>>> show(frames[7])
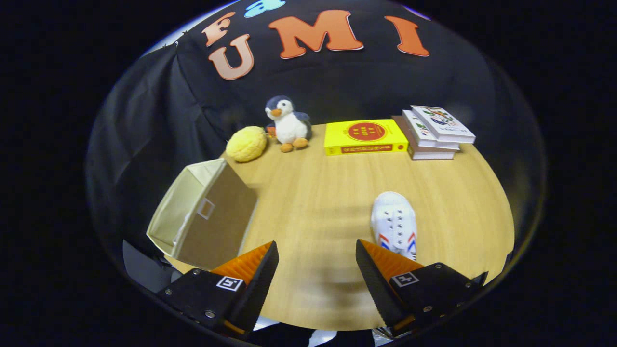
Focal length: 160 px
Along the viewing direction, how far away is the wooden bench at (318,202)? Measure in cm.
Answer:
36.5 centimetres
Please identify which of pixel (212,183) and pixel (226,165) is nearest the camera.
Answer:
pixel (212,183)
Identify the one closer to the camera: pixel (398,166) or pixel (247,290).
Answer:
pixel (247,290)
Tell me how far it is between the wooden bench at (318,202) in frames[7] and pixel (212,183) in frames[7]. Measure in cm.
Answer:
23.8 centimetres
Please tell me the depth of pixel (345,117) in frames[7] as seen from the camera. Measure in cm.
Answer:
69.9 centimetres
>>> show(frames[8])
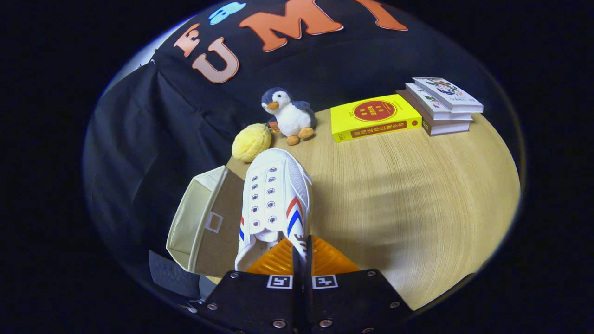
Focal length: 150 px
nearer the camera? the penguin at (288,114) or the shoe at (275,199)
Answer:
the shoe
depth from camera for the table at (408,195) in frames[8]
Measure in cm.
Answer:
23.3 centimetres
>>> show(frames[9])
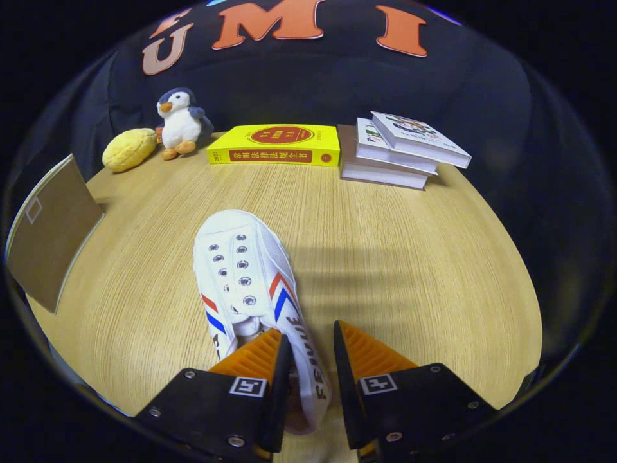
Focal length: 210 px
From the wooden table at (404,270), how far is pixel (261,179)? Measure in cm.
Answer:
26.2 centimetres
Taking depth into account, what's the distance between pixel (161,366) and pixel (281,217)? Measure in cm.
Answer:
24.3 centimetres
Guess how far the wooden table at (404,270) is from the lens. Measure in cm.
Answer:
21.1 centimetres
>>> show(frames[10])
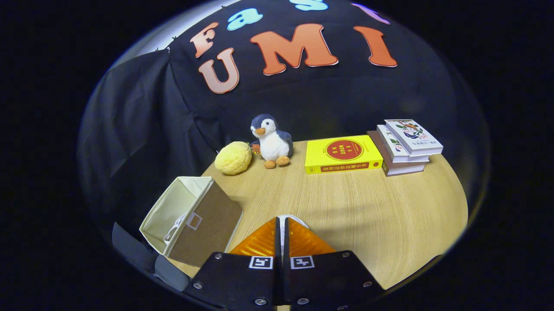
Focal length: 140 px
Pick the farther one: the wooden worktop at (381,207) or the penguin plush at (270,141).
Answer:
the penguin plush
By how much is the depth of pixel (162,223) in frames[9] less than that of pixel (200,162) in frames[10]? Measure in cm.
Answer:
73.4 centimetres
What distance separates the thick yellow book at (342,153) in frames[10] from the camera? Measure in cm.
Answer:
44.2 centimetres
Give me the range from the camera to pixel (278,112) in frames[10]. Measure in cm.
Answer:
71.5 centimetres
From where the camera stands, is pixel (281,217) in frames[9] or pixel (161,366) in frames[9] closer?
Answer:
pixel (161,366) in frames[9]
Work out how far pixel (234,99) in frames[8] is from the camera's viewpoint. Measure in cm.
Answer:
73.4 centimetres
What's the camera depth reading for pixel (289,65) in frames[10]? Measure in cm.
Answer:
50.5 centimetres
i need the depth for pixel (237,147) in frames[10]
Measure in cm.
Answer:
55.8 centimetres
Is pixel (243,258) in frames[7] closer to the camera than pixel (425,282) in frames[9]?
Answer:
yes
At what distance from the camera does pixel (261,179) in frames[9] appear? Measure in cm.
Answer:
33.1 centimetres
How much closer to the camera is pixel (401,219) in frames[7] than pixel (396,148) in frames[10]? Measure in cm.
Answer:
10.4 centimetres
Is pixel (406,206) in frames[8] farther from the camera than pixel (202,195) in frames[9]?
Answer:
no
